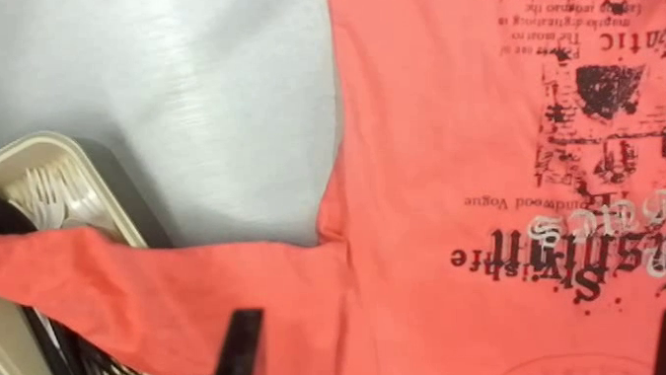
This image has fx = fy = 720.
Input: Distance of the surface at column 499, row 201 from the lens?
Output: 52.2 centimeters
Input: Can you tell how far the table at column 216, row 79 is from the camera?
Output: 50.1 centimeters
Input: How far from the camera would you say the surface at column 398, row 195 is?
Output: 52.2 centimeters
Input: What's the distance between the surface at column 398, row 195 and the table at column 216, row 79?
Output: 15.1 centimeters
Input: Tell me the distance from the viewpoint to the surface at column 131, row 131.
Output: 51.3 centimeters
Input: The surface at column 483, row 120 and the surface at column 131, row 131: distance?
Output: 24.6 centimeters
